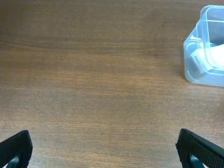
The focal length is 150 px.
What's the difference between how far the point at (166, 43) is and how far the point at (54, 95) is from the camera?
2.0 inches
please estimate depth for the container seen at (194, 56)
12.6 inches
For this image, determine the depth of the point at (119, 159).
11.5 inches
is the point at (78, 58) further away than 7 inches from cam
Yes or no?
Yes
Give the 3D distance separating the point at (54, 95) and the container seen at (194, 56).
12.1 inches
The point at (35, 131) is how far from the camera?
11.9 inches
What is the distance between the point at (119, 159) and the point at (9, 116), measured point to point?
9.6 inches
